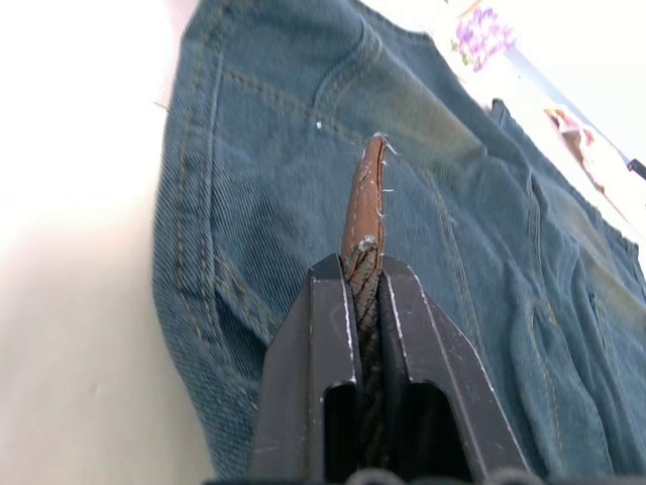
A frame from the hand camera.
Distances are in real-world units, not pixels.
how far between the point at (x=105, y=322) and the point at (x=185, y=231)
Answer: About 30 millimeters
Tell me if the point at (x=438, y=118) is beyond 100 millimeters from the camera. (Y/N)
Answer: Y
From the camera, how far is the point at (x=421, y=253)?
Answer: About 194 millimeters
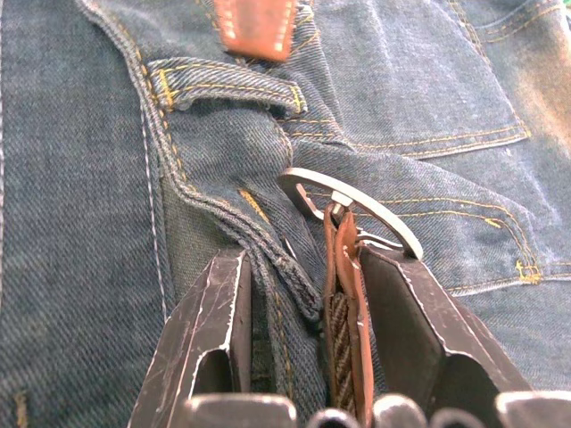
how far between the point at (x=105, y=45) and the point at (x=312, y=239)
Answer: About 91 millimeters
Tell me if the point at (x=260, y=301) is beyond 200 millimeters from the camera. (Y/N)
Answer: N
From the camera, how far is the point at (x=105, y=45)?
Answer: About 110 millimeters
